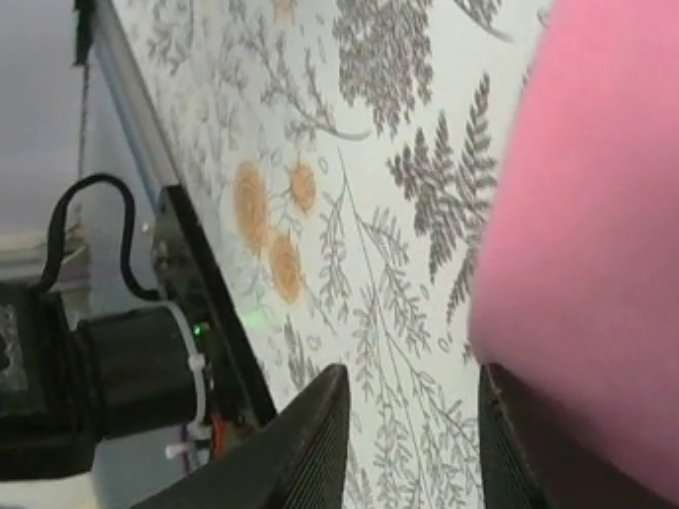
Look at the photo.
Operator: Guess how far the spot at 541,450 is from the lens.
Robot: I'd estimate 0.096 metres.
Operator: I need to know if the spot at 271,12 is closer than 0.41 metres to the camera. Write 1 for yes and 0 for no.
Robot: 1
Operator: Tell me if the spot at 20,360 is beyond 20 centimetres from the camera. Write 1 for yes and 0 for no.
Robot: 1
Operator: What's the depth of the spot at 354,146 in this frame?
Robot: It's roughly 0.255 metres from the lens.
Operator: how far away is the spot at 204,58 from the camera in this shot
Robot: Estimated at 0.374 metres.
